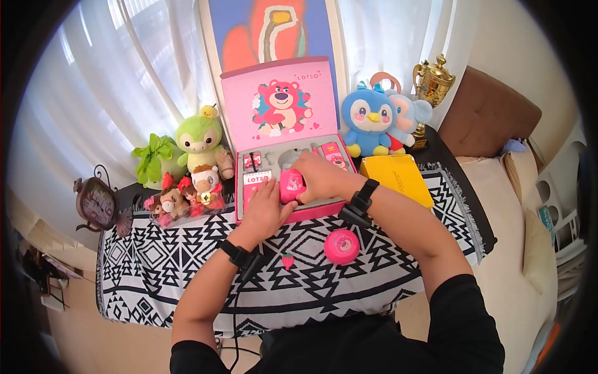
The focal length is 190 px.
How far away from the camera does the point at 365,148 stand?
54.1cm

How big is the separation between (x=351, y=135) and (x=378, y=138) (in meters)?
0.08

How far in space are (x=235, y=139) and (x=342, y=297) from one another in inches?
20.46

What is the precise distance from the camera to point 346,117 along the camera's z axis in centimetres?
50.8

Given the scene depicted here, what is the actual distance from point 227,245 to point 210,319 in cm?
15.9

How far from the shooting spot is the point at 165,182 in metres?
0.46

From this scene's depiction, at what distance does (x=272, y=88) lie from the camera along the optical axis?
47.6 centimetres

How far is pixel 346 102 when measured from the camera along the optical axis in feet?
1.59

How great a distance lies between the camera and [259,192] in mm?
451

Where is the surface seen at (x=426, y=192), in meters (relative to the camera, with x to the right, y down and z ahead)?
(0.343, -0.007, 0.436)

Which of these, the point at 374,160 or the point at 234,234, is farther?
the point at 374,160

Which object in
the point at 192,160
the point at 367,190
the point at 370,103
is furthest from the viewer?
the point at 192,160

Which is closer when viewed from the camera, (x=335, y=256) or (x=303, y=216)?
(x=335, y=256)

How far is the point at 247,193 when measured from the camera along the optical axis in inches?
19.17

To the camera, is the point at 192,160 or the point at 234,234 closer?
the point at 234,234

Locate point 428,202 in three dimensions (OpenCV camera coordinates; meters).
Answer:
(0.339, 0.020, 0.419)

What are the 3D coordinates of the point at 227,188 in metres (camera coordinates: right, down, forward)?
(-0.219, -0.020, 0.558)

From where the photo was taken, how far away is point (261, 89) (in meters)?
0.47

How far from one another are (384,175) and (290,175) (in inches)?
9.84

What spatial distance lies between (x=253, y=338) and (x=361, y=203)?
1111 mm

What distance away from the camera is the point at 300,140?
0.56 m

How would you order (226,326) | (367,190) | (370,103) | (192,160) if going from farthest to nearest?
(192,160) > (370,103) > (226,326) > (367,190)

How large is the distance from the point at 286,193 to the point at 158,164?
40.0 centimetres
